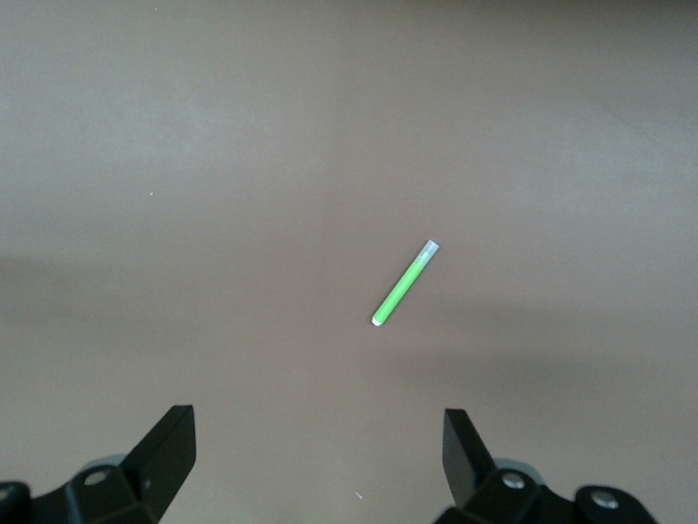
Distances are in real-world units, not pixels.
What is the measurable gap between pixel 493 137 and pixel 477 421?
38.7 cm

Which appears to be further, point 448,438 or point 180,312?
point 180,312

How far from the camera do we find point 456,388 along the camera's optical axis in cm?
58.3

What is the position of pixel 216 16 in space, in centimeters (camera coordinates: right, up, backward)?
(-16.5, 30.1, -51.0)

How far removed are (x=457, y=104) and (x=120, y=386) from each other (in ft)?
1.929

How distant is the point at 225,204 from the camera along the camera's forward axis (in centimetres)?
54.4

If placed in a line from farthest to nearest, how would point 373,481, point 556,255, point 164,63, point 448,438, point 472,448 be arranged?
1. point 373,481
2. point 556,255
3. point 164,63
4. point 448,438
5. point 472,448

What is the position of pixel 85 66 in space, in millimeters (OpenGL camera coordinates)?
(-329, 245, -517)

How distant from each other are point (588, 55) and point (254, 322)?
1.787 ft

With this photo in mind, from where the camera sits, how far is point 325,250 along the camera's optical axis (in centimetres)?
55.3

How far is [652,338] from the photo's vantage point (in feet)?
1.883

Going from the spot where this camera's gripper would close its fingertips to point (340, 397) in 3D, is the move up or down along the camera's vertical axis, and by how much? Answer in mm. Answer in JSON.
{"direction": "down", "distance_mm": 126}

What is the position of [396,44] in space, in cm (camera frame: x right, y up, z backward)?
(5.5, 27.0, -51.6)

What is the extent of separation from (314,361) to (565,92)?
0.475m

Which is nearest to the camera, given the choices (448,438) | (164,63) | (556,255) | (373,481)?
(448,438)

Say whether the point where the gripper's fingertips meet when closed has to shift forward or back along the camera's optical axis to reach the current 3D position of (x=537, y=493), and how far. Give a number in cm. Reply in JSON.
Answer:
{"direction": "back", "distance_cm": 6.3}

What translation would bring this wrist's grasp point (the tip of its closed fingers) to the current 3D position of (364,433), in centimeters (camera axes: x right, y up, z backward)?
(2.9, -18.0, -42.9)

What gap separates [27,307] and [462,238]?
58.9 centimetres

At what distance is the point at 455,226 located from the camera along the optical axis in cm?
54.9

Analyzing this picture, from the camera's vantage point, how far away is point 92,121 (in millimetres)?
527

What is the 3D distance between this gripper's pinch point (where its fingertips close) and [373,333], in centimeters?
41.0

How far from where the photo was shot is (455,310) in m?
0.566

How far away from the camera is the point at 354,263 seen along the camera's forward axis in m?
0.556

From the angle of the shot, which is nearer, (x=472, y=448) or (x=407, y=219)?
(x=472, y=448)

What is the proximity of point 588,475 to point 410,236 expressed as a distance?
43.6cm

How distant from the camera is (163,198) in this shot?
54.2 cm
